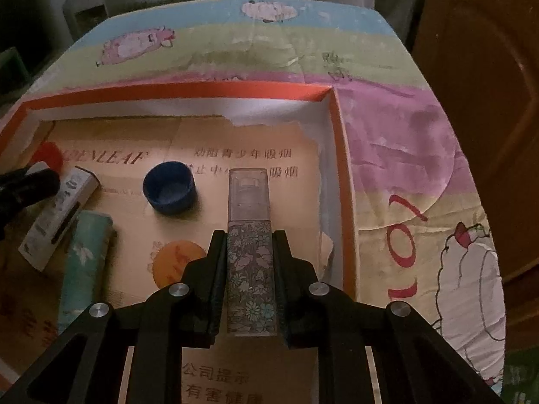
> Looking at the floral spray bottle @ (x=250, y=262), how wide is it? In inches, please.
About 0.7 in.
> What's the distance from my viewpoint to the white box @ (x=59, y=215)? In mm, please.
About 133 mm.
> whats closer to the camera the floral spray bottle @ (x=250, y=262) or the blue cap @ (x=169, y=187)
The floral spray bottle.
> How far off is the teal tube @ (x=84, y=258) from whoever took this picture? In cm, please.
About 11.7 cm.
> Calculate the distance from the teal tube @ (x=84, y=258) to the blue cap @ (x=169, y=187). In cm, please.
About 6.5 cm.
